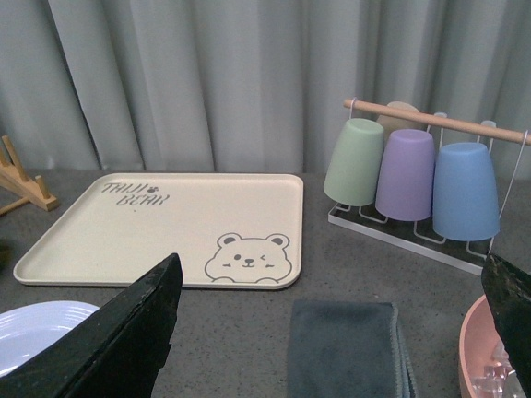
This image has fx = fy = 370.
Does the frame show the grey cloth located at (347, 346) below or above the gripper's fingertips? Below
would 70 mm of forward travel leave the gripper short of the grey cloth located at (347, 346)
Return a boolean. True
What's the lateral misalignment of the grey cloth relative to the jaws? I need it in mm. right by 44
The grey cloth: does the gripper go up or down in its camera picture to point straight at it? down
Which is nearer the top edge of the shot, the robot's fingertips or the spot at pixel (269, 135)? The spot at pixel (269, 135)
